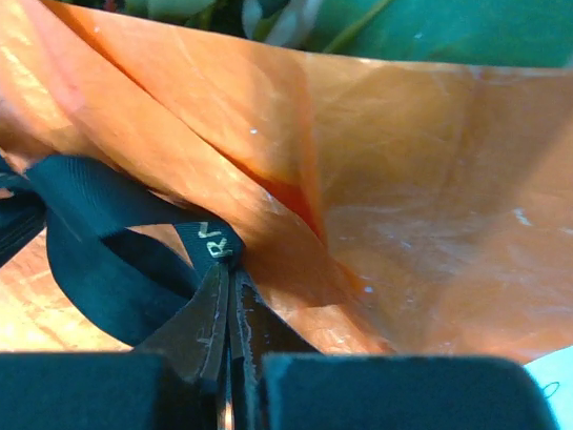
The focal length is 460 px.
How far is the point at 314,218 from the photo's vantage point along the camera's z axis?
121 mm

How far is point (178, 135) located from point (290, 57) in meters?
0.037

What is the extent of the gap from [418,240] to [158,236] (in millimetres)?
78

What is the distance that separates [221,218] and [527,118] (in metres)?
0.078

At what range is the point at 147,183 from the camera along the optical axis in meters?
0.134

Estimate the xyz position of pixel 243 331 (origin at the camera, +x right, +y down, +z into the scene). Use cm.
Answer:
(-0.9, 2.3, 8.8)

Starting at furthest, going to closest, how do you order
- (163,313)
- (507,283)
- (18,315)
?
(18,315) → (163,313) → (507,283)

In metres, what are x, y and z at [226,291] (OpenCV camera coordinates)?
(-0.015, 0.019, 0.114)

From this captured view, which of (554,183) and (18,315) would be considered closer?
(554,183)

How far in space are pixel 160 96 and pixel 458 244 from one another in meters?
0.083

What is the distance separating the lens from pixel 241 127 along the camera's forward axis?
11.3cm

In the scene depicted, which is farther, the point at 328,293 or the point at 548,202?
the point at 328,293

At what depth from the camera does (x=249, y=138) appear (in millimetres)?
114

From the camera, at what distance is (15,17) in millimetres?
118

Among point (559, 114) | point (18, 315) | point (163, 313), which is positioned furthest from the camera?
point (18, 315)

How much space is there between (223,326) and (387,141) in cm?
5.4

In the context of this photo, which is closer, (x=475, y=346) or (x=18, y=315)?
(x=475, y=346)

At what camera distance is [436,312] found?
12.7cm

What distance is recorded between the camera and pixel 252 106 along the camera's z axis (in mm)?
109

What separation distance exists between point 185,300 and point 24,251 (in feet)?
0.347

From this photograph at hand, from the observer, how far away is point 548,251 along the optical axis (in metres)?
0.110

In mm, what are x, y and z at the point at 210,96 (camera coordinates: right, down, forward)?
(-19, -29, 110)

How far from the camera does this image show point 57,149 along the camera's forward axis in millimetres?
140
